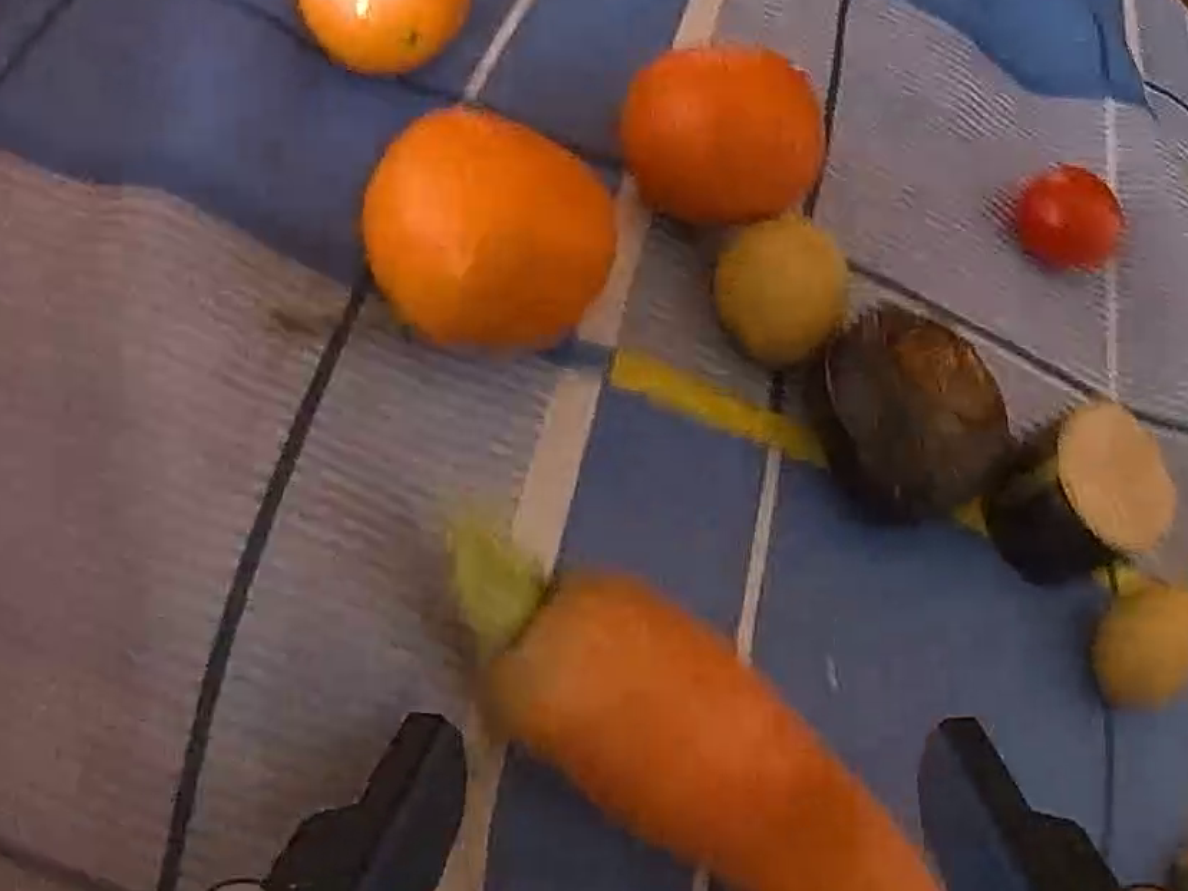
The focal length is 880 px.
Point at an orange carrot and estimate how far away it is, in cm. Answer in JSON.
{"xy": [604, 677], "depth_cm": 11.0}
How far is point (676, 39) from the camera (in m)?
0.189
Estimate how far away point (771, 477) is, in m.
0.161
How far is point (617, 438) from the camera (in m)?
0.151
